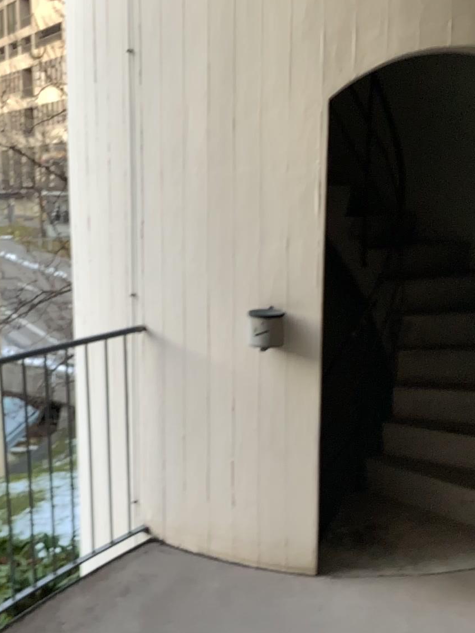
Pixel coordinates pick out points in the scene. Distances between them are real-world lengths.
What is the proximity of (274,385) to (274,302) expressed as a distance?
0.35 metres

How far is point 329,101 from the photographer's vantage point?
437cm

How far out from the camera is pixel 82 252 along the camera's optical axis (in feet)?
14.1

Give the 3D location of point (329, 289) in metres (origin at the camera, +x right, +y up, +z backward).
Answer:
(0.49, 0.14, -4.81)

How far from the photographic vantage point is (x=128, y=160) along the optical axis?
4036mm

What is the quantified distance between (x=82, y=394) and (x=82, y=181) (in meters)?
1.03

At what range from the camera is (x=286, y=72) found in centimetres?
359

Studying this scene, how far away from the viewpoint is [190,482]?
4010 mm

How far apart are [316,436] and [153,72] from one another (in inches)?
80.6

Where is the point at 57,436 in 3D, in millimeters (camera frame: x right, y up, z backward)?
(-723, -479, -3550)

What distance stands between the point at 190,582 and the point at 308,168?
69.9 inches

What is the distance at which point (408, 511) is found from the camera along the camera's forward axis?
15.1 feet

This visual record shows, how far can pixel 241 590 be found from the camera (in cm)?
365

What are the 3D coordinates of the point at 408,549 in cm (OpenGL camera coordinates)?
(79, -108, -414)

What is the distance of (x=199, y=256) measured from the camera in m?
3.84

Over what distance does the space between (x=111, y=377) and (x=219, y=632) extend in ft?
4.83

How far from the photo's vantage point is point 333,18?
139 inches
